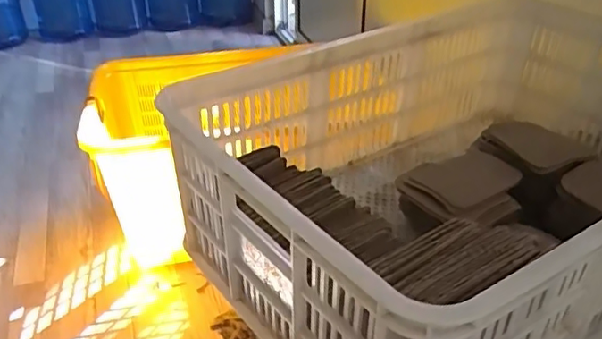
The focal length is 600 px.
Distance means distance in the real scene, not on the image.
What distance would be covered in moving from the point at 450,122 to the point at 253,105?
40.9cm

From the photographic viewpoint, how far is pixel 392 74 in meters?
0.889

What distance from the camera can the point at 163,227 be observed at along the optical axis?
1.755 metres

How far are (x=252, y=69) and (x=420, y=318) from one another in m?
0.431

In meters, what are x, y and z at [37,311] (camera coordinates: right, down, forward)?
(-0.684, 0.368, 1.530)

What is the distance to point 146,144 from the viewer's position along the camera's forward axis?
1.468 meters

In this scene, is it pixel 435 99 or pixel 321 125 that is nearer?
pixel 321 125

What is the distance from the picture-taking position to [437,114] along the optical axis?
99.3cm

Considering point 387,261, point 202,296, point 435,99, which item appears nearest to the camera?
point 387,261

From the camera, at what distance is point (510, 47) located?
3.327 ft

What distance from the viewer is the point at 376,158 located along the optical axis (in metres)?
0.949

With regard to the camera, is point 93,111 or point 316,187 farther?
point 93,111

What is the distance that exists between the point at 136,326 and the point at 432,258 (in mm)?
1176

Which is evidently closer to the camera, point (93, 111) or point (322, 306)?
point (322, 306)

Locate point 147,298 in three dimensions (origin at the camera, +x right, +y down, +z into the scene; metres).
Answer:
(-0.415, 0.348, 1.601)

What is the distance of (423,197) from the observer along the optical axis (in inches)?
28.94

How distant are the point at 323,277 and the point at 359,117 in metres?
0.458

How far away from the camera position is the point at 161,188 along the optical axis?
160.2 cm

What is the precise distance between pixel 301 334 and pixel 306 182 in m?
0.219

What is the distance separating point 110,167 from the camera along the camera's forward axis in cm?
152.4

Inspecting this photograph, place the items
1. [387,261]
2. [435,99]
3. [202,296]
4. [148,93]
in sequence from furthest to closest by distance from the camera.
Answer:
[148,93] → [202,296] → [435,99] → [387,261]

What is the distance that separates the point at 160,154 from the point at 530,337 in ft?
3.724

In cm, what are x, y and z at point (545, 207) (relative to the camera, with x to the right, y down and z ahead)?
(28.0, 4.5, 68.8)
